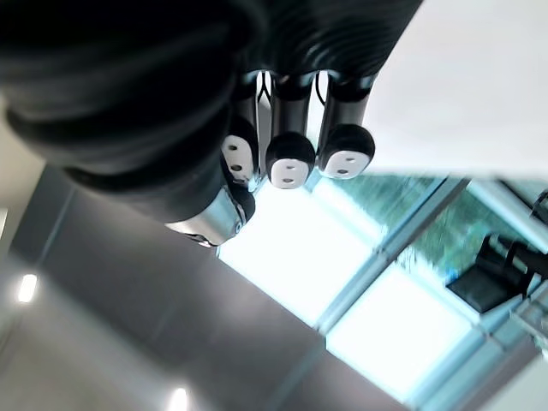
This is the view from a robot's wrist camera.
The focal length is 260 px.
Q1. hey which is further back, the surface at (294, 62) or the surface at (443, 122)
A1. The surface at (443, 122) is further.

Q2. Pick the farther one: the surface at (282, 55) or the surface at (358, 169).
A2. Looks like the surface at (358, 169).

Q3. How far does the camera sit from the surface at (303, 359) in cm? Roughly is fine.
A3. Somewhere near 201 cm.

